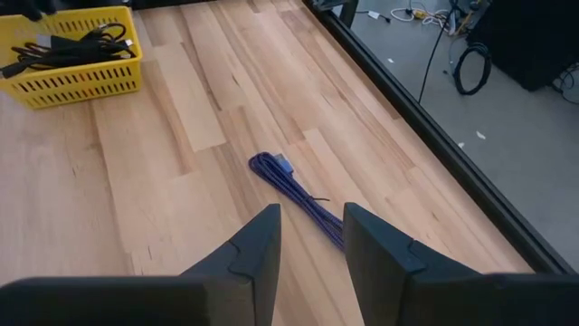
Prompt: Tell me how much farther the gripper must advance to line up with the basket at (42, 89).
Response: Roughly 23.8 centimetres

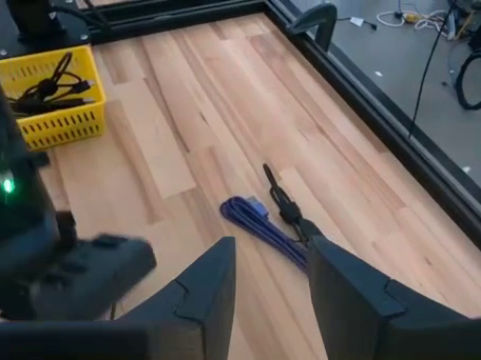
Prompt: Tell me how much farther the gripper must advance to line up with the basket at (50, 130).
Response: Roughly 28.5 centimetres

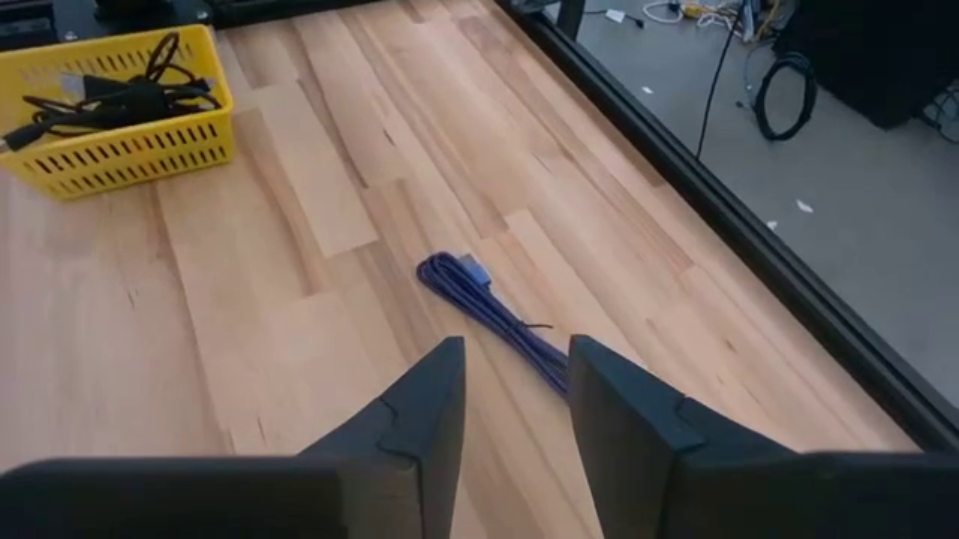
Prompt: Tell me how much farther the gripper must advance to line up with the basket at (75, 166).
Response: Roughly 23.7 centimetres

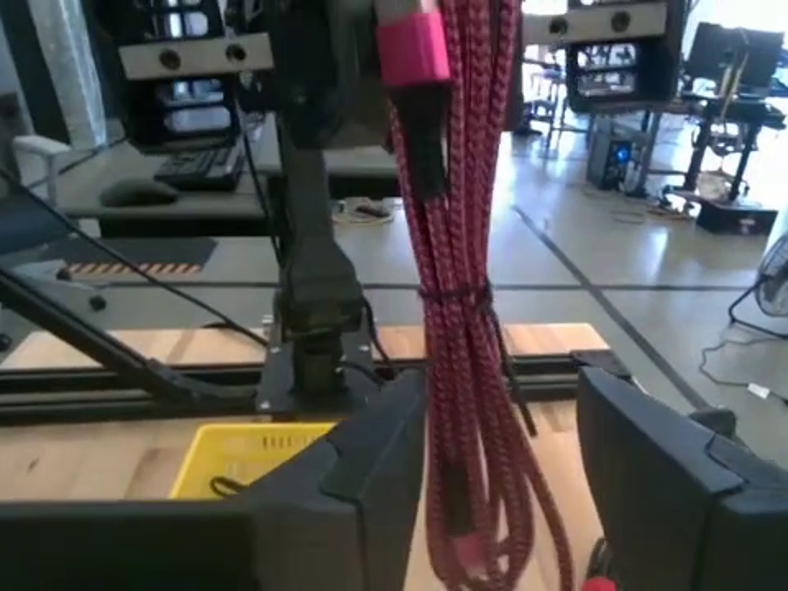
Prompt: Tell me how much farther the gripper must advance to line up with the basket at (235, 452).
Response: Roughly 29.9 centimetres

